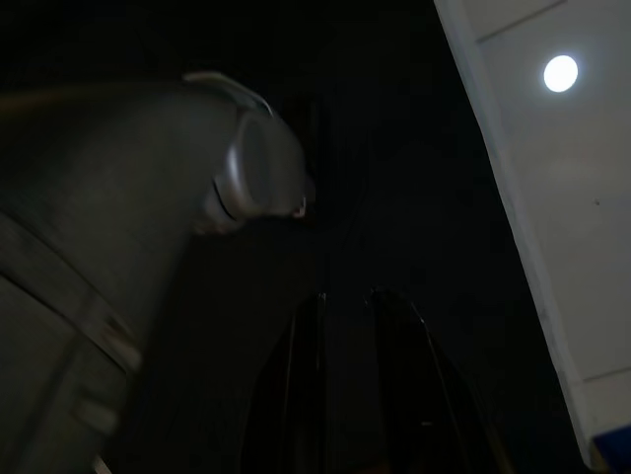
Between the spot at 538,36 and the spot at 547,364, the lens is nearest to the spot at 538,36.
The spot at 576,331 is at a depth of 60.4 centimeters.
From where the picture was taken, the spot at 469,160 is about 57.2 centimeters away.
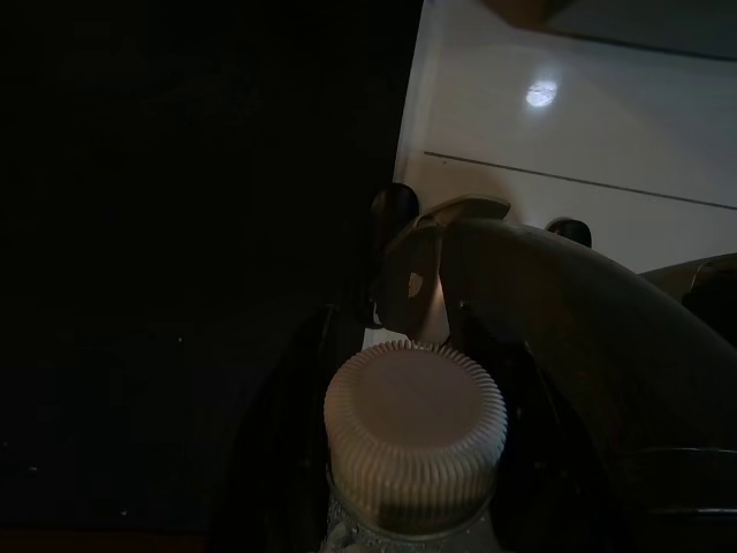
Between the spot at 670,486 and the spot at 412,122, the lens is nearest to the spot at 670,486.
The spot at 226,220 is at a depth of 60.2 centimeters.
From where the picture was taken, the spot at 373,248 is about 62.6 centimeters away.
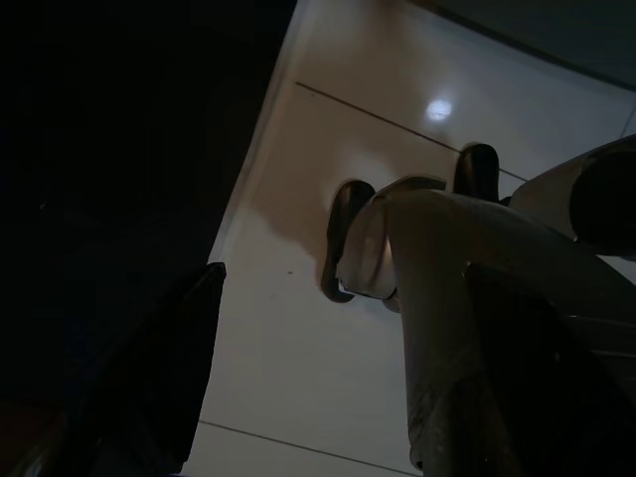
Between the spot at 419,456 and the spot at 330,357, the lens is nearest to the spot at 419,456.
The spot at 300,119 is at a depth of 63.3 centimeters.
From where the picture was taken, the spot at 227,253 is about 64.6 centimeters away.
